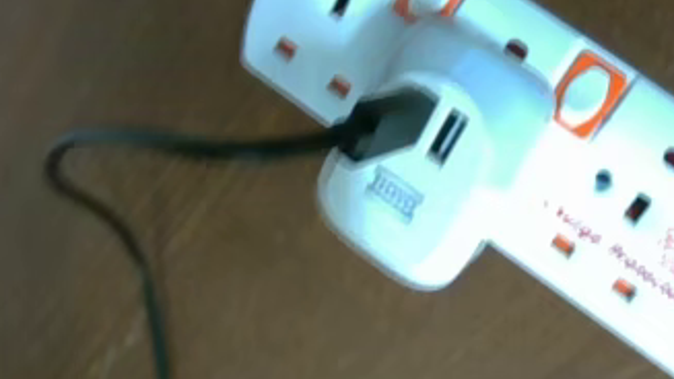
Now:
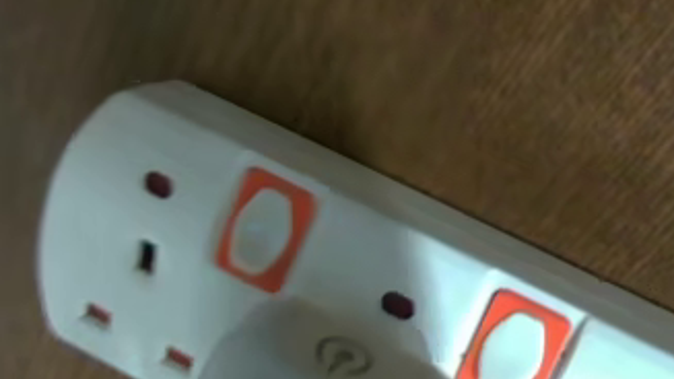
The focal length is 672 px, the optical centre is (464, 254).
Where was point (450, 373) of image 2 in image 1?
[549, 93]
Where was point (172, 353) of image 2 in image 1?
[335, 81]
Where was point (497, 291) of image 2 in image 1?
[583, 50]
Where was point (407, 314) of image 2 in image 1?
[523, 53]
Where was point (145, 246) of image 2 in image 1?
out of view
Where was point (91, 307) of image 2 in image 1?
[282, 42]
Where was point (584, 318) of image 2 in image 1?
[636, 76]
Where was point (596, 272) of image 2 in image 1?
[642, 70]
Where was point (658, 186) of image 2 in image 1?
out of view
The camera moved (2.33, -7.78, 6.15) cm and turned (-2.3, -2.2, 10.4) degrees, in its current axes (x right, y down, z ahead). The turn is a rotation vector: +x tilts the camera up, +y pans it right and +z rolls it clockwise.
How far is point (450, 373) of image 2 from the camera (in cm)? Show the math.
Match in image 1: (549, 93)
Lens distortion: small
With the camera's turn undone = (549, 93) rotated by (2.3, 2.2, -10.4) degrees = (543, 48)
Disparity in y = 48 − 373 = -325 px
Pixels from centre = 48 − 254 = -206 px
Depth = (focal length × move down − pixels from centre × move ahead) / disparity = (672 × (-7.78) − (-206) × 6.15) / (-325) = (-5228.16 − (-1266.9)) / (-325) = -3961.26 / (-325) = 12.2 cm
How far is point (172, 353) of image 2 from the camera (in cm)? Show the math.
Match in image 1: (335, 81)
Lens distortion: small
With the camera's turn undone = (335, 81) rotated by (2.3, 2.2, -10.4) degrees = (329, 77)
Disparity in y = 77 − 353 = -276 px
Pixels from centre = 77 − 254 = -177 px
Depth = (focal length × move down − pixels from centre × move ahead) / disparity = (672 × (-7.78) − (-177) × 6.15) / (-276) = (-5228.16 − (-1088.55)) / (-276) = -4139.61 / (-276) = 15.0 cm
